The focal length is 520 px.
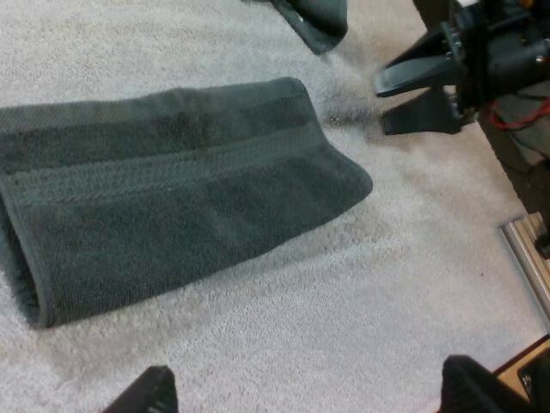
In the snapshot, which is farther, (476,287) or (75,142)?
(476,287)

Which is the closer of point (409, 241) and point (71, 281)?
point (71, 281)

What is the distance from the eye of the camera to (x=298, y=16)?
19.16 inches

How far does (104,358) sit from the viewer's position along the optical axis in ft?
0.944

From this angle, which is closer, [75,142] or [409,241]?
[75,142]

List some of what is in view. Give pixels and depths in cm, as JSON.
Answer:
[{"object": "folded towel", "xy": [172, 190], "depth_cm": 35.0}]

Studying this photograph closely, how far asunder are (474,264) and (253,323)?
10.79 inches

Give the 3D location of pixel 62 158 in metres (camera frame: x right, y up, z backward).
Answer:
(-0.134, 0.034, -0.314)

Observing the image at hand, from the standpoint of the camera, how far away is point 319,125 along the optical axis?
45.1 cm

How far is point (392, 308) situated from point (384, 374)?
5.5 centimetres

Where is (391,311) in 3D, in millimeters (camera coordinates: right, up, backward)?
(84, -78, -427)

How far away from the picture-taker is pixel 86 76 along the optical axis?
342mm

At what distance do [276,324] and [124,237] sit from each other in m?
0.117

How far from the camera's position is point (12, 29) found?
1.061 feet

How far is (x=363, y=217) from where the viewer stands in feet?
1.460

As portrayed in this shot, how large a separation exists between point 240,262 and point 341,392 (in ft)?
0.382

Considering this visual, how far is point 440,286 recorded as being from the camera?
47.8 cm

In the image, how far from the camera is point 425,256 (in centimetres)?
47.8
